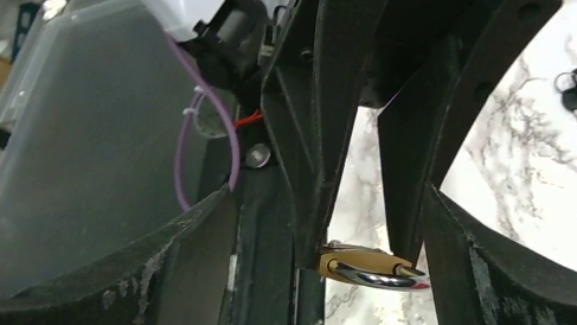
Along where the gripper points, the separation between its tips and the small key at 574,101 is 220 mm.
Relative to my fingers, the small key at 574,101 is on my right.
